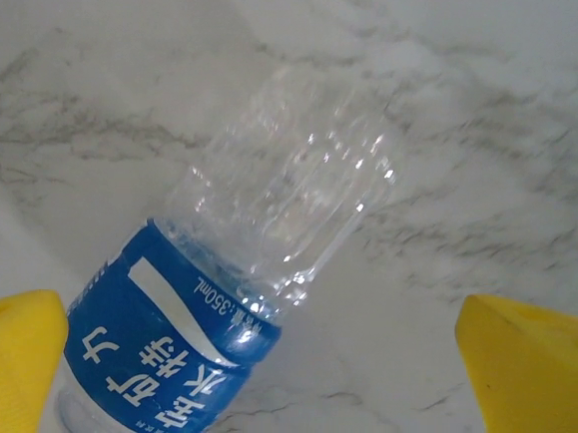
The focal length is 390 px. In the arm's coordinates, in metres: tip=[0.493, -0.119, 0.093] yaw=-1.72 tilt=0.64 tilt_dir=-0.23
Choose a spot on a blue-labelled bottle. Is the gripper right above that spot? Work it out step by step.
Blue-labelled bottle: pixel (240, 294)
Going straight down, the gripper lands at: (257, 301)
Gap right in the image ≈ -0.005 m
Gap up in the image ≈ 0.002 m
Image right, in the arm's axes = (cos(yaw), sin(yaw)) = (cos(-1.72), sin(-1.72)) = (-0.149, -0.989)
Image up, in the arm's axes = (-sin(yaw), cos(yaw)) = (0.989, -0.149)
Move = gap right × image right + gap up × image up = -0.005 × (-0.149, -0.989) + 0.002 × (0.989, -0.149) = (0.003, 0.005) m
Target = tip + move = (0.493, -0.119) + (0.003, 0.005) = (0.496, -0.114) m
Distance to move = √(0.003² + 0.005²) = 0.006 m
Lined up (within 0.02 m)? 0.006 < 0.02, so yes
